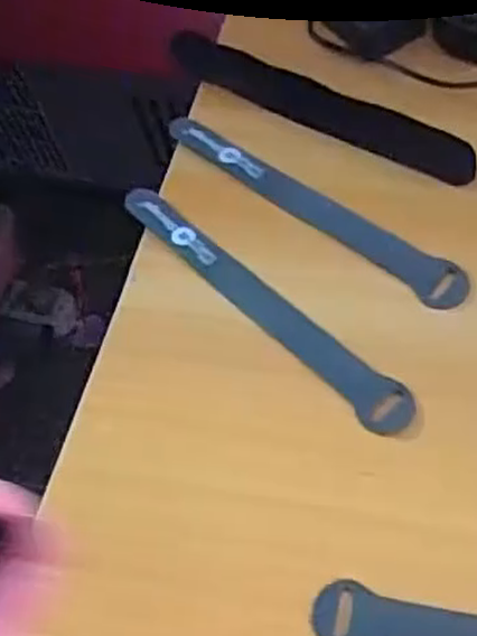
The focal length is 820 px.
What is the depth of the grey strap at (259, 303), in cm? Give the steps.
Edges: (140, 189), (406, 429)
Physical span ≈ 18.0 cm
Apparent span = sqrt((406 - 140)^2 + (429 - 189)^2) = 358 px
Depth = focal length * physical span / apparent span = 820 * 18.0 / 358 = 41.2 cm
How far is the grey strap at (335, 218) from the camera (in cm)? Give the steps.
Edges: (184, 118), (465, 300)
Physical span ≈ 18.3 cm
Apparent span = sqrt((465 - 184)^2 + (300 - 118)^2) = 335 px
Depth = focal length * physical span / apparent span = 820 * 18.3 / 335 = 44.8 cm
